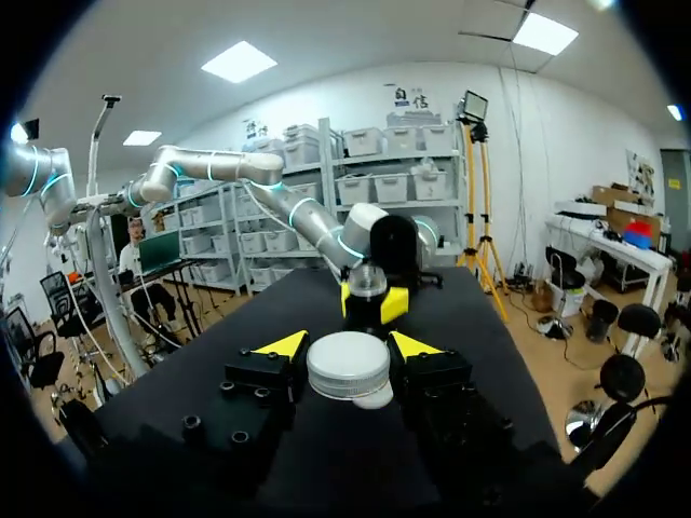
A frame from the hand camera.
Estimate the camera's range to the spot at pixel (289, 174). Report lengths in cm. about 206.4cm
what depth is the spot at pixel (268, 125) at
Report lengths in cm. about 234.6cm
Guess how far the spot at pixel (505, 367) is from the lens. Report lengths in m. about 0.274m
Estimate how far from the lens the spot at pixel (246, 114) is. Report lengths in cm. about 237.9cm
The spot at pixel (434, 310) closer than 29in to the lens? yes
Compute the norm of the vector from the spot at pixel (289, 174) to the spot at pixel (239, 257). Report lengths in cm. about 121.2cm
